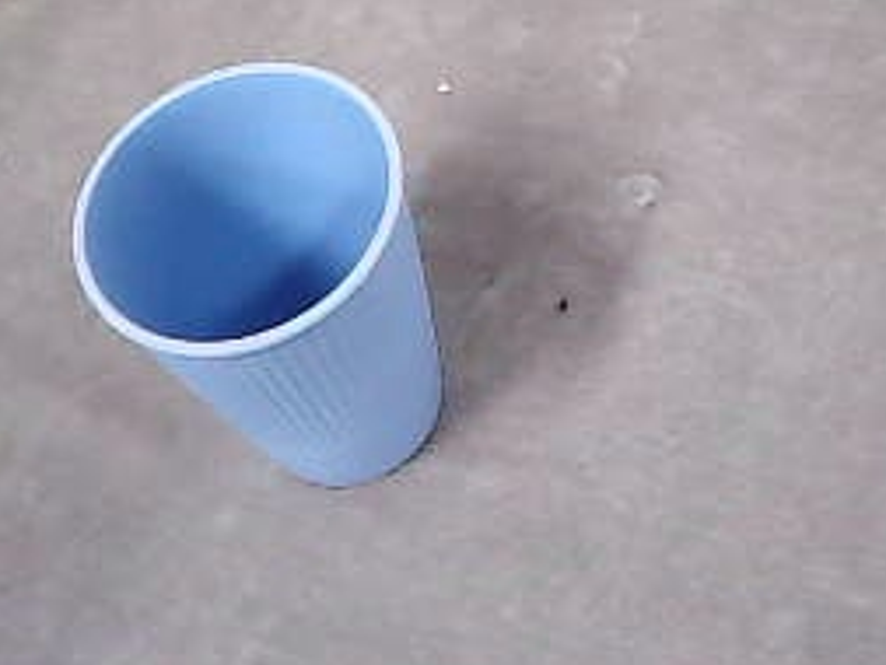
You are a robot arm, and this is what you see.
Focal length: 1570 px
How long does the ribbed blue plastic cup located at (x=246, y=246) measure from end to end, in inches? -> It's about 4.3 in long.
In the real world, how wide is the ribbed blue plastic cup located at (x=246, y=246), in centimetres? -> Roughly 7.5 cm.
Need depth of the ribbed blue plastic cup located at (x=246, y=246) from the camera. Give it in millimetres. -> Approximately 436 mm.
